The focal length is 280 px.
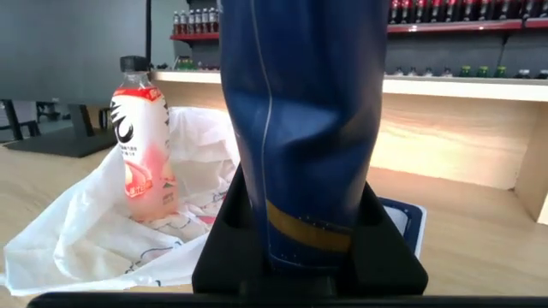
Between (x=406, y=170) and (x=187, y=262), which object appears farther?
(x=406, y=170)

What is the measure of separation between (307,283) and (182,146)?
456 millimetres

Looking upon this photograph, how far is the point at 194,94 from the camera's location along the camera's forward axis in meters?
0.718

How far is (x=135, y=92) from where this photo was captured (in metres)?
0.336

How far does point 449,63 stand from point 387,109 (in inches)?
45.71

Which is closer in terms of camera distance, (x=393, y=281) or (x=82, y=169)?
(x=393, y=281)

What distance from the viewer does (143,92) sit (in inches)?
13.35

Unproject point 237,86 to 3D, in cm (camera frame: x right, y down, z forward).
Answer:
(-0.7, -1.3, 5.3)

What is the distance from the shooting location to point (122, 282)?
23.9 cm

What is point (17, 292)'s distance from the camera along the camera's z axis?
0.235 meters

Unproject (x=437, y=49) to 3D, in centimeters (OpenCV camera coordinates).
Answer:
(82.0, -52.4, 139.5)

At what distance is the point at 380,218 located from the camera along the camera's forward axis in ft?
0.276

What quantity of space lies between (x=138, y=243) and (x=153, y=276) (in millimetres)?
92

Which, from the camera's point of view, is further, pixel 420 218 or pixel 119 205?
pixel 119 205

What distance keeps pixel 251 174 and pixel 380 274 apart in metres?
0.039

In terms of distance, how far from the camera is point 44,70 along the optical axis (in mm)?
698

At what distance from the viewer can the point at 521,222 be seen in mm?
380
